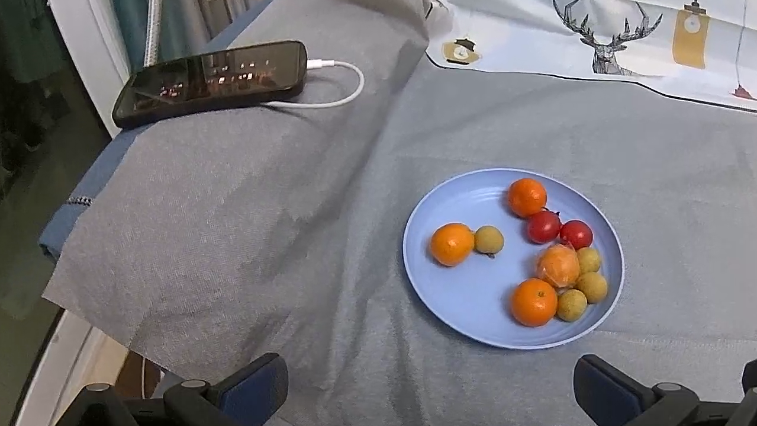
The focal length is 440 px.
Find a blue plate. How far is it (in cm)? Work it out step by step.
Location: (467, 295)
Endpoints: (404, 233), (622, 284)
Size in the image = sqrt((622 - 404)^2 + (284 - 233)^2) = 224 px
Actual size: about 19.4 cm
Distance = focal length * actual size / size in the image = 440 * 19.4 / 224 = 38.1 cm
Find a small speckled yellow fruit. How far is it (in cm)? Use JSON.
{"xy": [572, 303], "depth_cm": 34.1}
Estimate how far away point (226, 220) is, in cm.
24.6
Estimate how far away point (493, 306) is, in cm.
36.2
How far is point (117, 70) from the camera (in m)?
0.742
